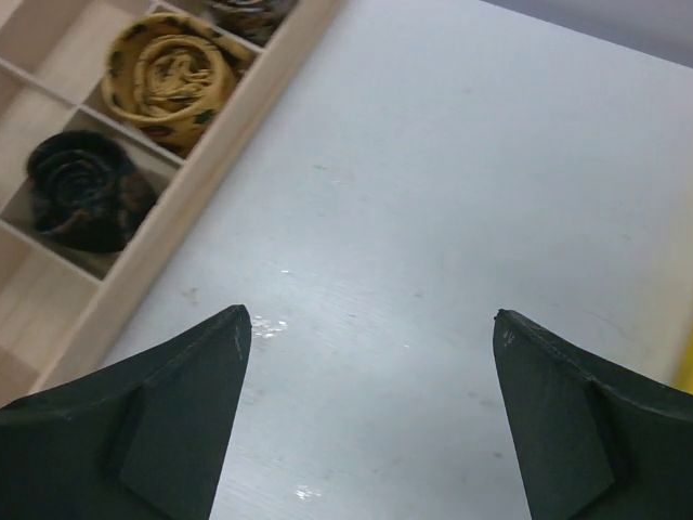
Tell me the distance from the viewpoint to the surface at [531, 37]. Report lengths in cm.
40.5

How far does the surface at [248, 427] lie from the point of view of this shot, in cm?
36.7

What's the distance to the surface at [323, 256] from the camera position, in cm?
38.9

Which sits further from the lens, the surface at [611, 492] or the surface at [459, 330]?
surface at [459, 330]

What's the distance to the surface at [690, 93] from the camera position, in cm?
37.5

What distance is the surface at [643, 321] from the camera at, in cm?
34.3

